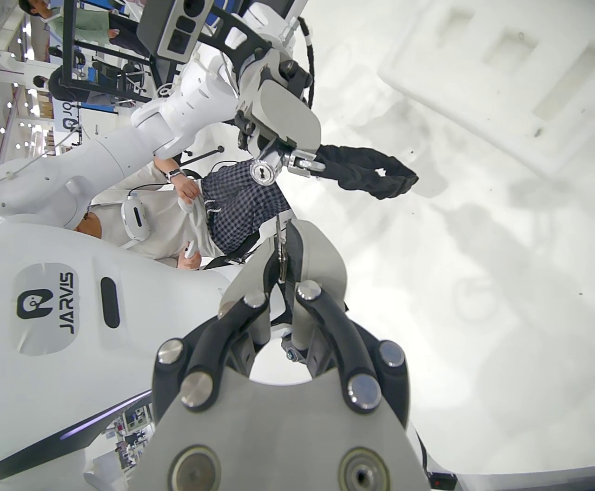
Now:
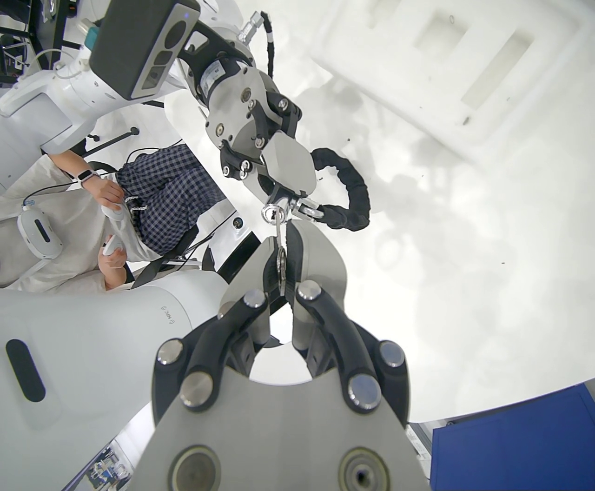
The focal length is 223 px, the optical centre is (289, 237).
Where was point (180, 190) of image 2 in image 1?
[250, 198]
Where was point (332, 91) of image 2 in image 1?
[401, 109]
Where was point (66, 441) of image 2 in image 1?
[123, 370]
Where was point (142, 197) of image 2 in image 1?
[218, 201]
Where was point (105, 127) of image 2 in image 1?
[198, 144]
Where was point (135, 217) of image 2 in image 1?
[209, 217]
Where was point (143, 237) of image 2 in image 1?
[213, 235]
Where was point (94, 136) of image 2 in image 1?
[188, 152]
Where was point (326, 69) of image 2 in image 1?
[394, 88]
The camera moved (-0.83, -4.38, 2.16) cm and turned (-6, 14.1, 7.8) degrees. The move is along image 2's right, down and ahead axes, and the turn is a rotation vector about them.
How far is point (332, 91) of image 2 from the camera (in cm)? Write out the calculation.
Match in image 1: (401, 109)
Lens distortion: too large to triangulate
Depth by eye ≈ 37.0 cm
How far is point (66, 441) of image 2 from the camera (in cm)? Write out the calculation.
Match in image 1: (123, 370)
Lens distortion: too large to triangulate
Depth by eye ≈ 19.7 cm
